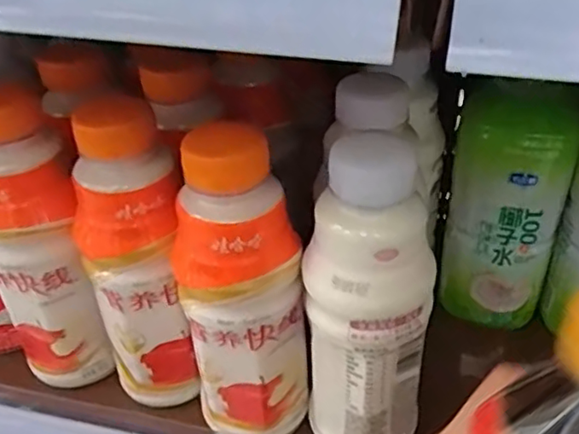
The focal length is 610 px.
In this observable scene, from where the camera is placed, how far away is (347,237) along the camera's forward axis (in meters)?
0.27

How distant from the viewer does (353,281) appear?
0.27 meters

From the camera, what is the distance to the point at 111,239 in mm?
321

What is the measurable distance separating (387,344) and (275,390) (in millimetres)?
82

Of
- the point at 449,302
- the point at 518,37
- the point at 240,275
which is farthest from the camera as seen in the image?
the point at 449,302

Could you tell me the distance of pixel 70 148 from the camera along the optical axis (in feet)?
1.14

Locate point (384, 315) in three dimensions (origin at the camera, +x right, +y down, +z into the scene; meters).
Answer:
(0.044, 0.046, 0.281)

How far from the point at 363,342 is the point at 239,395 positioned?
8.9cm

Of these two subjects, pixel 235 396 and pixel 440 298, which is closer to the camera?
pixel 235 396

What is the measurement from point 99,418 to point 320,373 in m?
0.15

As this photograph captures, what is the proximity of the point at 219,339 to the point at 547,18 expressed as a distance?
0.22 metres

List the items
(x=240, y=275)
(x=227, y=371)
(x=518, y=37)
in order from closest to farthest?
(x=518, y=37)
(x=240, y=275)
(x=227, y=371)

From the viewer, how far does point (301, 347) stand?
1.116 ft

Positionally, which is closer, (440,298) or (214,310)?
(214,310)

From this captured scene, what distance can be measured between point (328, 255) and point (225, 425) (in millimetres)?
138

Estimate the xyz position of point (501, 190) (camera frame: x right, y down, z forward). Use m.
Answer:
(0.130, -0.016, 0.365)

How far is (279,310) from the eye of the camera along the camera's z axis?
0.30 meters

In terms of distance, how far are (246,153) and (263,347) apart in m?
0.11

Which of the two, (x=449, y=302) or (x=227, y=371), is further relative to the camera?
(x=449, y=302)

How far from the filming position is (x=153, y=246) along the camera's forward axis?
1.052 ft

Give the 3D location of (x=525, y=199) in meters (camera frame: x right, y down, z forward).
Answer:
(0.145, -0.011, 0.365)

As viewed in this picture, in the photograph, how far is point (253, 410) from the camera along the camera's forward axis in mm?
347

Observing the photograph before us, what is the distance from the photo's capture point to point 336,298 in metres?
0.28
